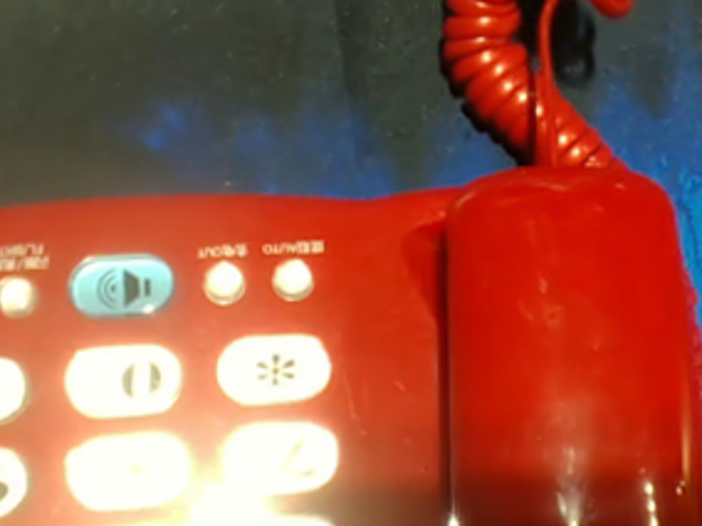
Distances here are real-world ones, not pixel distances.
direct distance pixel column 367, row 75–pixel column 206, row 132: 0.040 m
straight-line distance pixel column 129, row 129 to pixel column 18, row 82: 0.027 m
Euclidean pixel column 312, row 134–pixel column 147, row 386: 0.081 m
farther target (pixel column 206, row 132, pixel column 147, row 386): pixel column 206, row 132
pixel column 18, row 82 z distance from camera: 0.265 m
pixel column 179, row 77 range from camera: 0.266 m
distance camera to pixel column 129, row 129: 0.265 m
